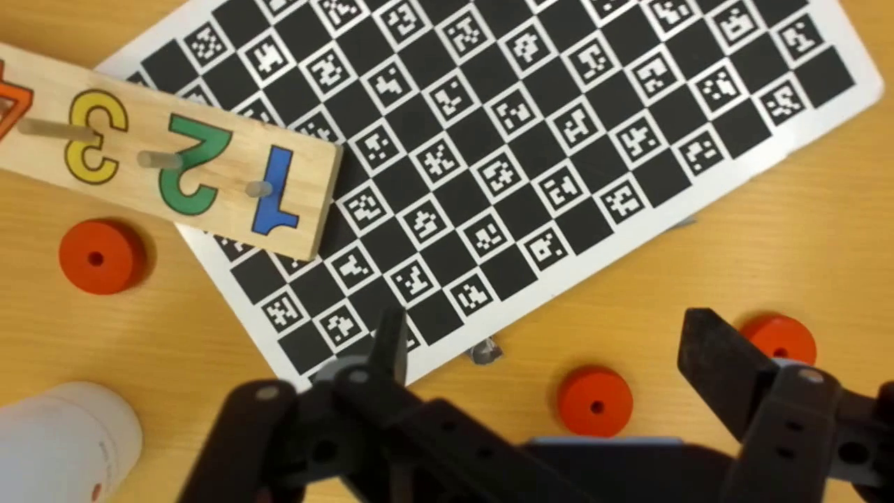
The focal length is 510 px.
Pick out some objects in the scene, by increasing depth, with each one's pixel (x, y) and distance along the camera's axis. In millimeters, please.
- wooden number peg board: [258, 184], 211 mm
- white cylindrical container: [72, 442], 220 mm
- black and white checkerboard: [501, 154], 230 mm
- red wooden disc: [98, 257], 247 mm
- red wooden disc: [774, 335], 250 mm
- red wooden disc: [592, 401], 255 mm

